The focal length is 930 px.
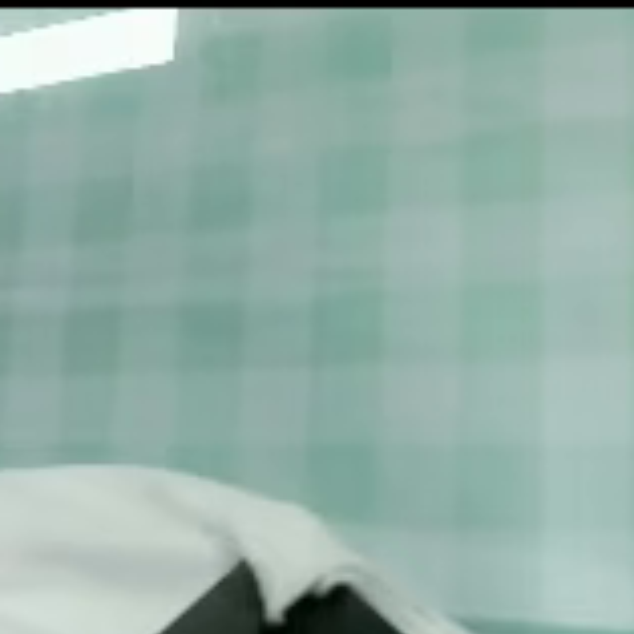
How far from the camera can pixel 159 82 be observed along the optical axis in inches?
22.39

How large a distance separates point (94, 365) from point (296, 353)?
0.13 metres

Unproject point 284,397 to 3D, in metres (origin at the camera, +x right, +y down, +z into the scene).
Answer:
(-0.017, 0.043, 0.490)

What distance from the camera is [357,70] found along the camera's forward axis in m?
0.52

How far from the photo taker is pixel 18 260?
22.70 inches

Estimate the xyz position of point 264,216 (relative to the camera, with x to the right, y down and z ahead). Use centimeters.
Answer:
(-2.9, -5.6, 52.0)

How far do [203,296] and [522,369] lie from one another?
0.593 feet

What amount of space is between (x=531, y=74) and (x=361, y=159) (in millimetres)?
94

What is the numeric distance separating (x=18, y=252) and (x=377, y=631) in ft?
1.59

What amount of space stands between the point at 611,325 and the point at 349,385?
0.13m

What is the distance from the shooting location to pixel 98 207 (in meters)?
0.56

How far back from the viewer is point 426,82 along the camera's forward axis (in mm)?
506

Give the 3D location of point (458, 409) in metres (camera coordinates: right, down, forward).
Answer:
(0.069, 0.046, 0.456)

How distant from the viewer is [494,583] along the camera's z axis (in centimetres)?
42.6

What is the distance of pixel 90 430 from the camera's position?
526 millimetres

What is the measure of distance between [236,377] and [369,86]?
0.570ft

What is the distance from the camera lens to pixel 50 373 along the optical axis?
54.5 centimetres

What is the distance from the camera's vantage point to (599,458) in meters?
0.43
